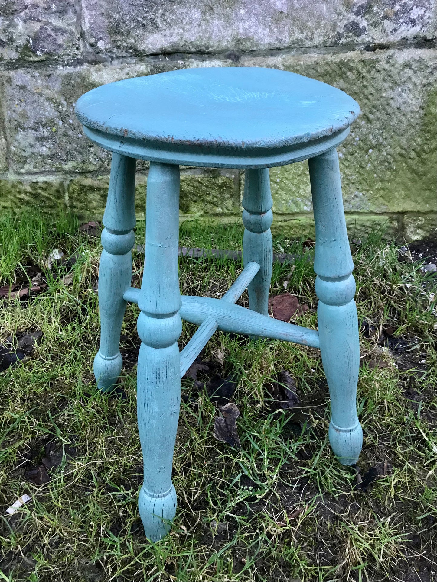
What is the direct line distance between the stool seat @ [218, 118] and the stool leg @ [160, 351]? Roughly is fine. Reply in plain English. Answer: Approximately 244 mm.
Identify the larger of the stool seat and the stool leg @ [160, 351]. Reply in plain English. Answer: my pick is the stool leg
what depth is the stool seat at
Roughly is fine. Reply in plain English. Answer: Around 767 mm.
